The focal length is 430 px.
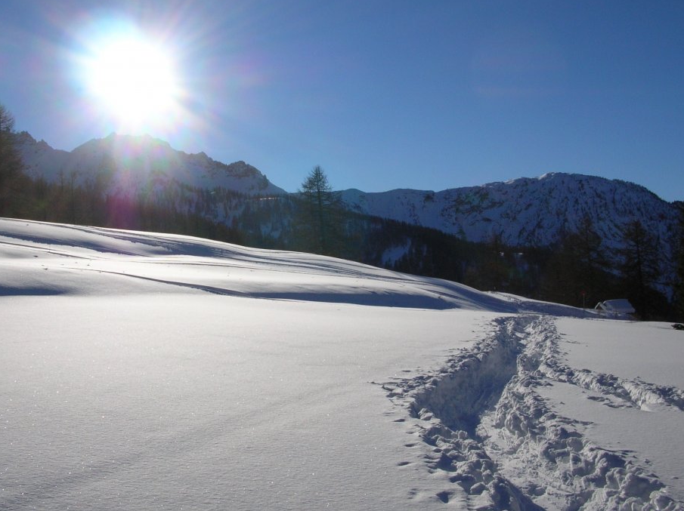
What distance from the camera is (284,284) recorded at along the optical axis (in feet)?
44.0

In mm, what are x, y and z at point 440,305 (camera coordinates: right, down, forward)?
(3687, 1876, 16113)

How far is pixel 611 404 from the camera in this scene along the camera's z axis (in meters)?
4.23

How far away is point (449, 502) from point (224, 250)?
71.1 ft

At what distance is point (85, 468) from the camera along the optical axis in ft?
7.23

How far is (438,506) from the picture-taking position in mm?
2240

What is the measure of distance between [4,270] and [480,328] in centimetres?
987

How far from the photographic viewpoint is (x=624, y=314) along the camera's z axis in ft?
98.6

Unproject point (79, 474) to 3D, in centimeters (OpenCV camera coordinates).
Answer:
(-133, 111, 215)

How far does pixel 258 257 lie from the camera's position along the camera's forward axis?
22103 millimetres

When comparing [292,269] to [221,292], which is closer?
[221,292]

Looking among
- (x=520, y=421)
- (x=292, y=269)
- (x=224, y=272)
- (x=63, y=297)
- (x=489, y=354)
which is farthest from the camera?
(x=292, y=269)

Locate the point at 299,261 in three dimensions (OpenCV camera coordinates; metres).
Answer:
(-2.23, 0.32, 22.30)

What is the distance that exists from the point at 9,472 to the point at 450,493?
2.27 meters

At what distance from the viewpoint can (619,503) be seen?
264cm

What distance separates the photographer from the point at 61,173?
2205 inches

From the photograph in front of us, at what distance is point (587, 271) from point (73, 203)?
2002 inches

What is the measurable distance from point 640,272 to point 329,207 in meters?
27.5

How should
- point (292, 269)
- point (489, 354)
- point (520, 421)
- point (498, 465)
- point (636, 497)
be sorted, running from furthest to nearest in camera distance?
point (292, 269) → point (489, 354) → point (520, 421) → point (498, 465) → point (636, 497)

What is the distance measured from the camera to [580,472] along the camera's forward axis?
3045 millimetres

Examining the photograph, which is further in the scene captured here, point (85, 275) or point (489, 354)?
point (85, 275)

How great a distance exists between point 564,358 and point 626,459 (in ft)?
12.0
